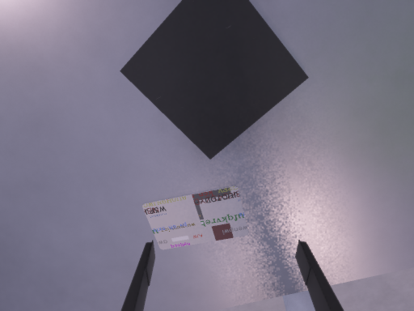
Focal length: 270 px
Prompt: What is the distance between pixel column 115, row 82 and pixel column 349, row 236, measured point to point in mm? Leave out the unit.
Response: 238

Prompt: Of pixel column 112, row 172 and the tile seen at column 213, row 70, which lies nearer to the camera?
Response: tile seen at column 213, row 70

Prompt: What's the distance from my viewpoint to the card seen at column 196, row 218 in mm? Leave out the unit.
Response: 244

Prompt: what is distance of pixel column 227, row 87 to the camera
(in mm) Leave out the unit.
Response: 189

